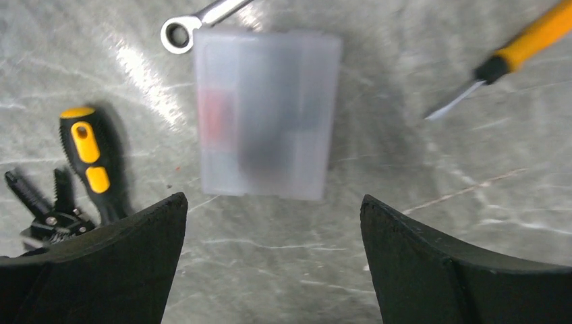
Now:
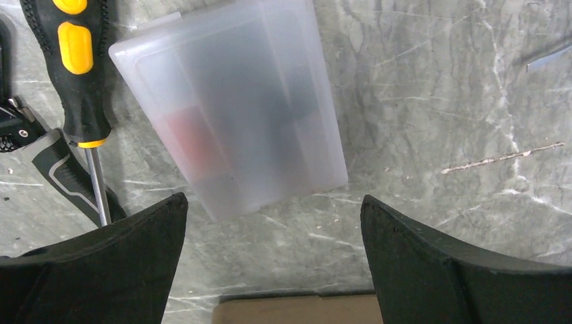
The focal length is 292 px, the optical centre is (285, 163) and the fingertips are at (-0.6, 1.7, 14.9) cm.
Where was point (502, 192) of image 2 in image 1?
[480, 222]
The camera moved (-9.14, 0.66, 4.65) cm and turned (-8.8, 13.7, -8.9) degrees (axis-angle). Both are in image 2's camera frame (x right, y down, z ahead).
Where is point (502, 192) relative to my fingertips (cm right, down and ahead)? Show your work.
Match in image 1: (480, 222)
Lens distortion: small
With the camera's turn undone = (480, 222) rotated by (8.8, -13.7, 8.9) degrees = (382, 193)
Parallax in x = 382 - 502 = -120 px
Pixels from centre = 382 - 285 = 97 px
Depth = (focal length · move right - pixels from centre · move ahead) / parallax = (292 · (-9.14) - 97 · 4.65) / (-120) = (-2668.88 - 451.05) / (-120) = -3119.93 / (-120) = 26.0 cm
Right of the camera ≈ 19.6 cm
Down from the camera ≈ 2.5 cm
Offset = (right, down, depth) - fingertips = (19.6, 2.5, 26.0) - (-0.6, 1.7, 14.9) = (20.2, 0.8, 11.1) cm
Is that point where the fingertips would close? no
